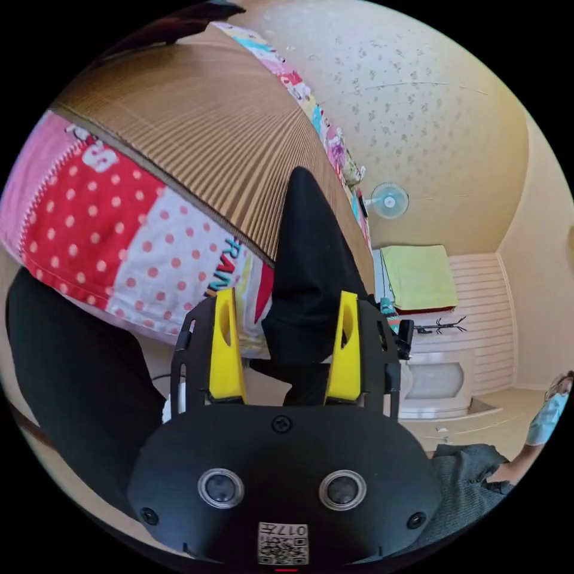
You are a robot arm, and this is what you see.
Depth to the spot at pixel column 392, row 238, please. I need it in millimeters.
2019 millimeters
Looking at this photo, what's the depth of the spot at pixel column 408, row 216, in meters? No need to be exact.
1.63 meters
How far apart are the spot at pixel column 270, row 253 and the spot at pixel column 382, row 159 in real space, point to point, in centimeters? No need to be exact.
170 centimeters
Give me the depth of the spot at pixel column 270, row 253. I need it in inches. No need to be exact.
9 inches
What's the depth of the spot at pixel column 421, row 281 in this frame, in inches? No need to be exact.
73 inches
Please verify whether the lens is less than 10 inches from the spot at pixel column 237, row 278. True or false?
true
